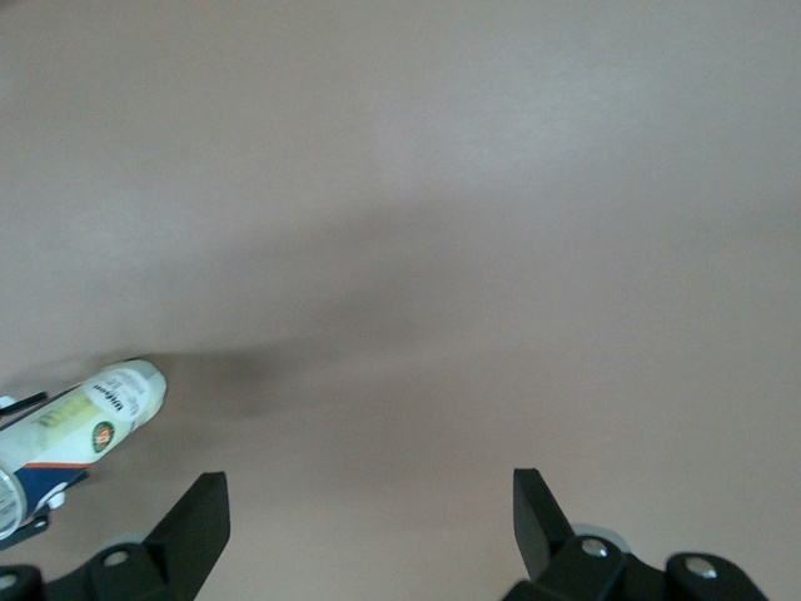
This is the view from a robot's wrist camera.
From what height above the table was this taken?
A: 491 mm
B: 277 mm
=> A
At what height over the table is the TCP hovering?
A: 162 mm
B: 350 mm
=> B
